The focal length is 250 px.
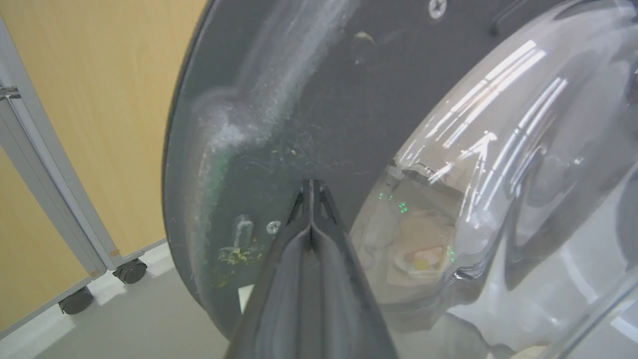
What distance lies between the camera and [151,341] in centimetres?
50.0

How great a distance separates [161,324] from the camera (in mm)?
533

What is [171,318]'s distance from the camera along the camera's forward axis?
0.54 metres

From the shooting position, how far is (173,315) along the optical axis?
0.55m

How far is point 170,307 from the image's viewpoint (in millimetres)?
564
